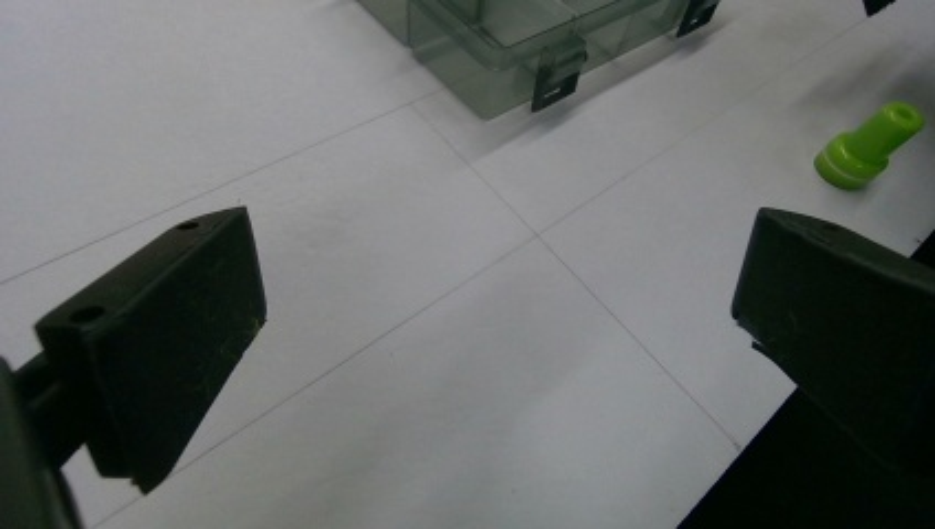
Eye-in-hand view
To fit around the green plug, the fingers should spread 20 mm.
The estimated depth of the green plug from the camera is 226 mm.
